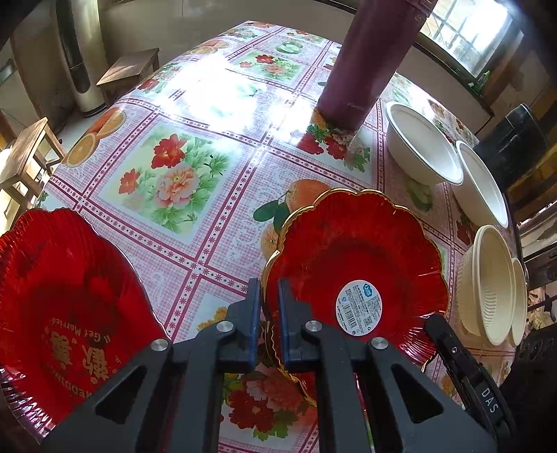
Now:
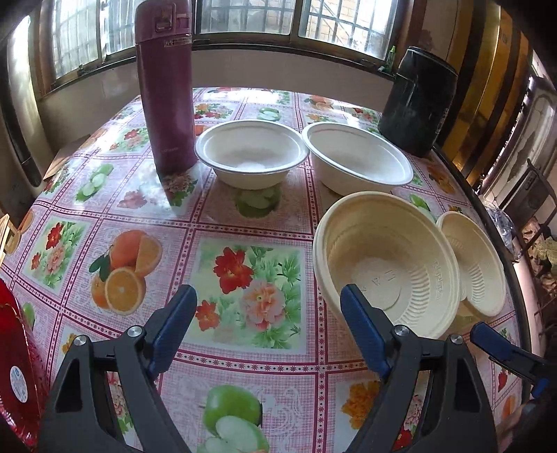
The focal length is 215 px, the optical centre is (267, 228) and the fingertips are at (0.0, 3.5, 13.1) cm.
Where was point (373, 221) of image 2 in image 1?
[484, 246]
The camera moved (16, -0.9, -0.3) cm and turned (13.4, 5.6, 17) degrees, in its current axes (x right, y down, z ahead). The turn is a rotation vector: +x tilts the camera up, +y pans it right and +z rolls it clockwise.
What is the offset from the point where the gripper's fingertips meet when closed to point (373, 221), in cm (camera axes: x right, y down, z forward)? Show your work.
In image 1: (484, 246)
Lens distortion: too large to triangulate
Estimated depth ≈ 19.5 cm
Right of the camera ≈ 10.5 cm
Down from the camera ≈ -0.7 cm
From the fingertips = (right, down, depth) − fingertips = (10.5, -0.7, 19.5) − (0.0, 3.5, 13.1) = (10.5, -4.2, 6.4) cm
Between the fingers? no
